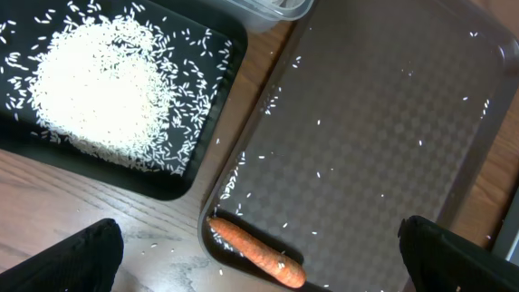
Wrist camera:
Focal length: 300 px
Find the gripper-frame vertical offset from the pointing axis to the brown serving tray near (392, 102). down by 5.7 centimeters
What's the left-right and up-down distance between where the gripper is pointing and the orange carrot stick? left by 0.3 centimeters, down by 18.9 centimeters
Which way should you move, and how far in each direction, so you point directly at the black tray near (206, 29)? left by 5.4 centimeters, up by 3.0 centimeters
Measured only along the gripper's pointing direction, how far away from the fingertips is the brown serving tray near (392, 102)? 26.9 centimeters
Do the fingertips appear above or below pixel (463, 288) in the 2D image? above
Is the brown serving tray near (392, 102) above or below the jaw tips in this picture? above
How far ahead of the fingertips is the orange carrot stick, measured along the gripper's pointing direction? 15.9 centimeters
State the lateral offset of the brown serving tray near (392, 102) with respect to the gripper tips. right by 16.6 centimeters
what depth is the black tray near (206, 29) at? 31.1 centimeters
